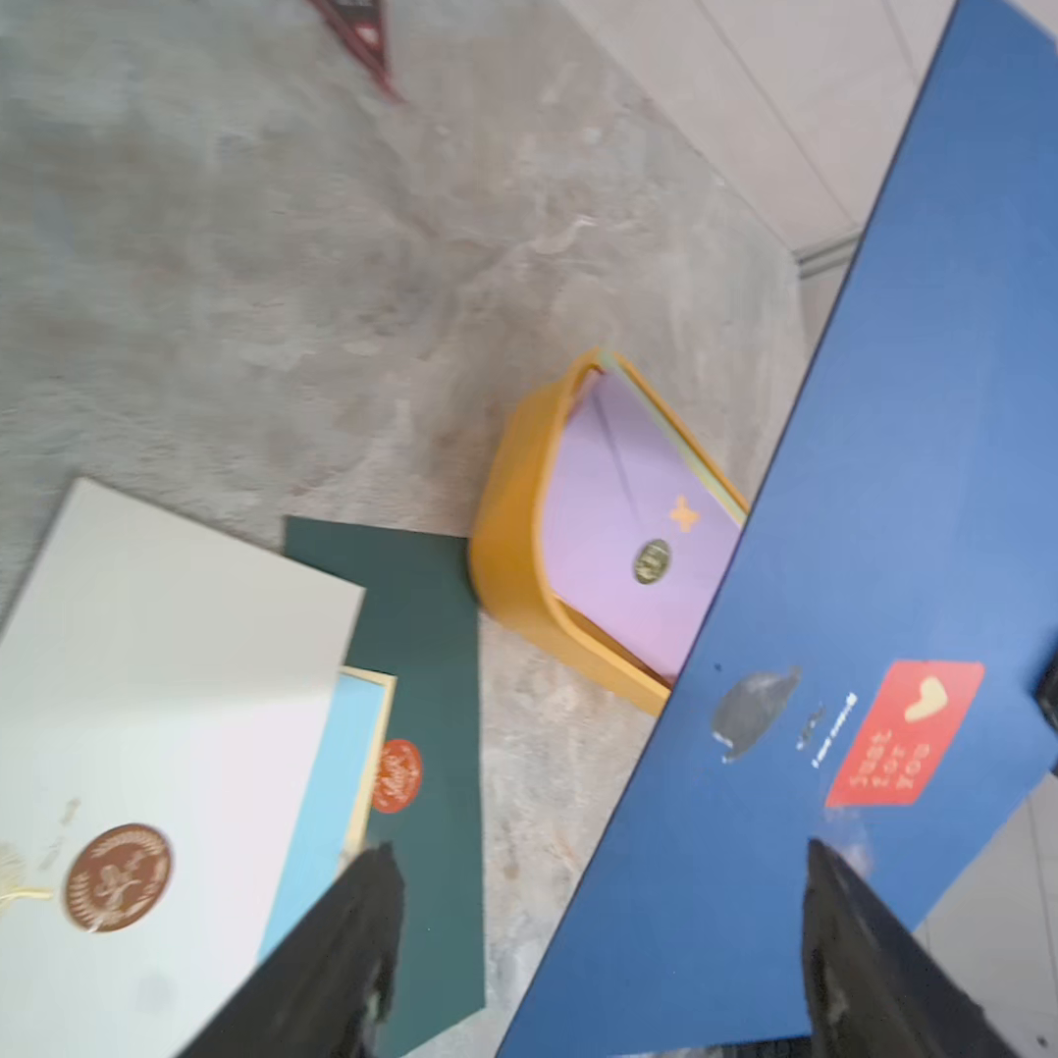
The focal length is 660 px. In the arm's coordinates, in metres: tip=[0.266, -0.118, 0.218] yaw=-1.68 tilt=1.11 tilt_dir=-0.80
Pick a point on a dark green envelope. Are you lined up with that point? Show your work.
Dark green envelope: pixel (417, 626)
Going straight down, the gripper lands at: (115, 774)
Error right in the image ~ 0.114 m
Error up in the image ~ 0.055 m
Image right, in the arm's axes = (cos(yaw), sin(yaw)) = (cos(-1.68), sin(-1.68)) = (-0.109, -0.994)
Image up, in the arm's axes = (-sin(yaw), cos(yaw)) = (0.994, -0.109)
Move = error right * image right + error up * image up = 0.114 * (-0.109, -0.994) + 0.055 * (0.994, -0.109) = (0.042, -0.119) m
Goal = tip + move = (0.266, -0.118) + (0.042, -0.119) = (0.308, -0.237) m
Distance to move = sqrt(0.042**2 + (-0.119)**2) = 0.126 m
Lined up (within 0.02 m)? 0.126 >= 0.02, so no
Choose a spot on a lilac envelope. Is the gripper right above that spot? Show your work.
Lilac envelope: pixel (633, 520)
Going straight down, the gripper lands at: (115, 774)
Error right in the image ~ 0.226 m
Error up in the image ~ 0.118 m
Image right, in the arm's axes = (cos(yaw), sin(yaw)) = (cos(-1.68), sin(-1.68)) = (-0.109, -0.994)
Image up, in the arm's axes = (-sin(yaw), cos(yaw)) = (0.994, -0.109)
Move = error right * image right + error up * image up = 0.226 * (-0.109, -0.994) + 0.118 * (0.994, -0.109) = (0.093, -0.238) m
Goal = tip + move = (0.266, -0.118) + (0.093, -0.238) = (0.359, -0.356) m
Distance to move = sqrt(0.093**2 + (-0.238)**2) = 0.256 m
Lined up (within 0.02 m)? 0.256 >= 0.02, so no
